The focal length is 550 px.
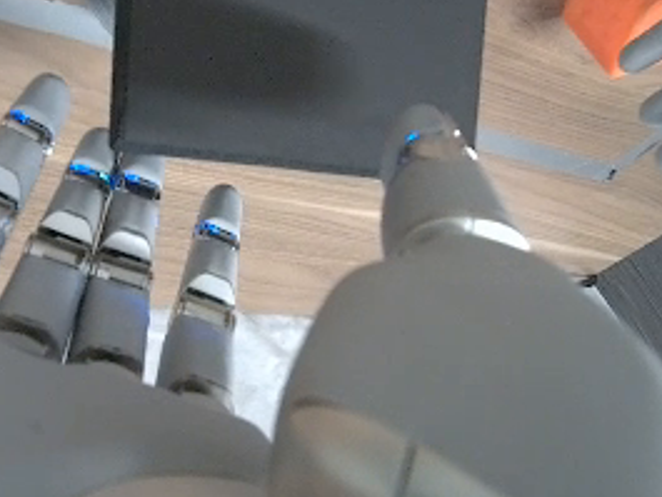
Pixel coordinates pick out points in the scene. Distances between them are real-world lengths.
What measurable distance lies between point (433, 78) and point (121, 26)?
3.90 inches

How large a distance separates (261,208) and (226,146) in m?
0.304

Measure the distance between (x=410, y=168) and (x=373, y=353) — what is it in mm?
54

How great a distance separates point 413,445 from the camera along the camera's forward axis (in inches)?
2.03

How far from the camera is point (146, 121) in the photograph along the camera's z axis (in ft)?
0.418

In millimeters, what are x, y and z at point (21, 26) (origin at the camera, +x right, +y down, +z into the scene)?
(-153, -103, 244)

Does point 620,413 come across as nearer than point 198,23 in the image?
Yes

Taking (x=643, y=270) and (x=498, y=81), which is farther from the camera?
(x=643, y=270)

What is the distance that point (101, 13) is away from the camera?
0.675 ft

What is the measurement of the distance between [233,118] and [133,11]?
35 millimetres

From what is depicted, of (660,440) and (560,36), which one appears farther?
(560,36)

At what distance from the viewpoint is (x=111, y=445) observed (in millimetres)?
61

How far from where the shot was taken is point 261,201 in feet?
1.430

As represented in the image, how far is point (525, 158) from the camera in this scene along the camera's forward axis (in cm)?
51.8

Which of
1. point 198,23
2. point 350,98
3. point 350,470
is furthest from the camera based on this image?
point 350,98

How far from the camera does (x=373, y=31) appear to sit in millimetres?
166

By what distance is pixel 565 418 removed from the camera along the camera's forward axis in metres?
0.059

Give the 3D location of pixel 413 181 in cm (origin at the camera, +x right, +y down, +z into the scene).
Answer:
(1.3, -1.1, 10.2)

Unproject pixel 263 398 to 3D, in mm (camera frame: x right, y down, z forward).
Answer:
(-70, 135, 545)

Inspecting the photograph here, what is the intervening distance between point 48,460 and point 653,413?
0.061 m

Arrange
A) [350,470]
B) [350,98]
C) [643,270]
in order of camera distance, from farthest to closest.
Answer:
[643,270]
[350,98]
[350,470]

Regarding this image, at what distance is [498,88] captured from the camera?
428 mm

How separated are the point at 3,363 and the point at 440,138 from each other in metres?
0.083
